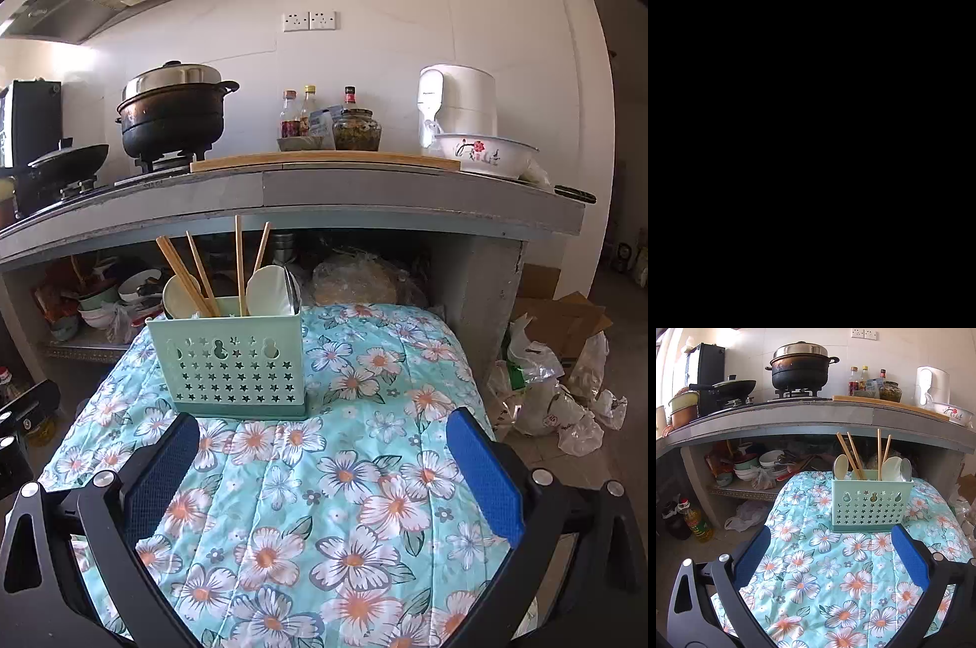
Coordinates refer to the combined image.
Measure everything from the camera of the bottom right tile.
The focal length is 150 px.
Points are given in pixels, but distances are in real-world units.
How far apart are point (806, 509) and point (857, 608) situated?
0.287 metres

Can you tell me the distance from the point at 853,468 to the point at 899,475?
11.7 cm

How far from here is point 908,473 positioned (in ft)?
0.945

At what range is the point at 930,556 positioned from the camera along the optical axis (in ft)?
0.204

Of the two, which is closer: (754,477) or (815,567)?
(815,567)

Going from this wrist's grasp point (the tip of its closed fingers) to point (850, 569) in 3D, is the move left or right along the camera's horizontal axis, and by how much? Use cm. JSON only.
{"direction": "right", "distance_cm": 5.3}

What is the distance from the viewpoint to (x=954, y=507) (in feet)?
1.953

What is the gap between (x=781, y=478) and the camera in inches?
23.77

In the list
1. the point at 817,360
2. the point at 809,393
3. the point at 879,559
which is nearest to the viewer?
the point at 879,559

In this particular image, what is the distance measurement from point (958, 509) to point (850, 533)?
2.497ft

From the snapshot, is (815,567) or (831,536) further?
(831,536)

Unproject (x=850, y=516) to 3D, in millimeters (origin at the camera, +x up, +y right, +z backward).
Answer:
(-65, 77, -334)

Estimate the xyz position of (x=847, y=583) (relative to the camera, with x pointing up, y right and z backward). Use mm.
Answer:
(-184, 56, -246)

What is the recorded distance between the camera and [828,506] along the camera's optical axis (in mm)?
429

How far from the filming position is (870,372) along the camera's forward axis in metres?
0.708

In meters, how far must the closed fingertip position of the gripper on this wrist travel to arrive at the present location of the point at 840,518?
0.216

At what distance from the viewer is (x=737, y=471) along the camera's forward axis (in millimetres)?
776

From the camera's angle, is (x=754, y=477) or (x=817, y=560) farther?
(x=754, y=477)

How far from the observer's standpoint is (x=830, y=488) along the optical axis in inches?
19.39

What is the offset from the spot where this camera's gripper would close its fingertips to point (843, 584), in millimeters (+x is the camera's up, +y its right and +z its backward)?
(-153, 36, -113)

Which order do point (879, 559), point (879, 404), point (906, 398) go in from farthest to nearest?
point (906, 398), point (879, 404), point (879, 559)

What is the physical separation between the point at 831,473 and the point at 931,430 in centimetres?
40.6

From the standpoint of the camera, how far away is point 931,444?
1.435 ft

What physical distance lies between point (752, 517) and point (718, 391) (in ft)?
2.752

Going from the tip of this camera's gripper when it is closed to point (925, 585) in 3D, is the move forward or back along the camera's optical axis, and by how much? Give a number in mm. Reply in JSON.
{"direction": "back", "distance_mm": 79}

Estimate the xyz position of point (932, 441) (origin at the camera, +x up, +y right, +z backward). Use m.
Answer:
(0.172, 0.429, -0.420)

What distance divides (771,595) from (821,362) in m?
0.784
